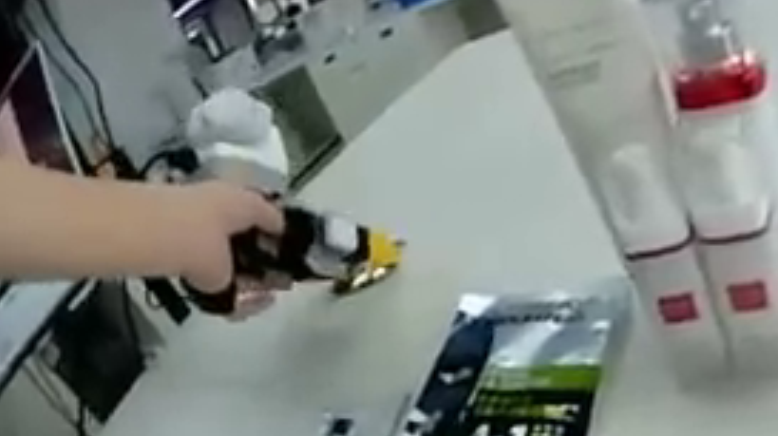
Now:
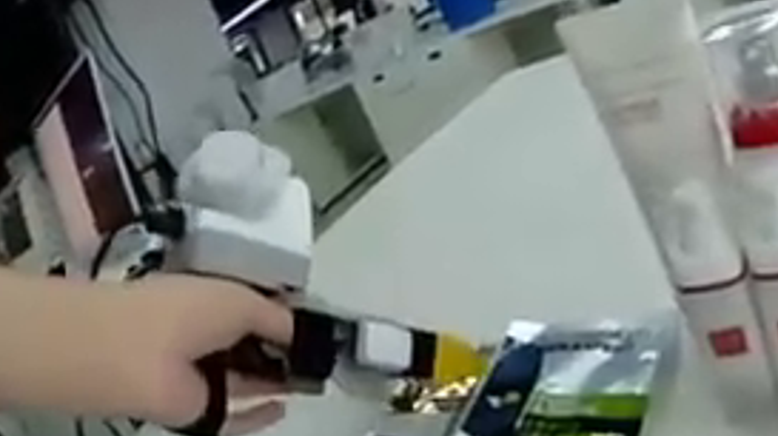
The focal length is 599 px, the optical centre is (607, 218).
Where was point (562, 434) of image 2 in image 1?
[516, 408]
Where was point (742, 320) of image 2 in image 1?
[691, 286]
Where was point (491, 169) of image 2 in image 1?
[442, 144]
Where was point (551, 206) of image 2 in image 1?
[501, 178]
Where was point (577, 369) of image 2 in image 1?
[528, 341]
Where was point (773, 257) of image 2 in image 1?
[720, 221]
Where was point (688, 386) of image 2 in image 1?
[638, 354]
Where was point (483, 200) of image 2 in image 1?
[433, 175]
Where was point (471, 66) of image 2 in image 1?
[423, 43]
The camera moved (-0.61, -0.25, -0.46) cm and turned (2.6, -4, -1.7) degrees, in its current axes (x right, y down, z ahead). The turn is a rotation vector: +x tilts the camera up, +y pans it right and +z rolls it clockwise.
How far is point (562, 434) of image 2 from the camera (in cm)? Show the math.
In image 1: (516, 408)
Lens distortion: too large to triangulate
Depth by eye: about 29.4 cm
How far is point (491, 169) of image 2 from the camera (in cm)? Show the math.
In image 1: (442, 144)
Lens distortion: small
Corrected for the turn = (442, 144) rotated by (-2.6, 4, 1.7) degrees = (489, 168)
Shift in x = 489 - 491 = -2 px, too small to triangulate
Depth by eye: about 71.7 cm
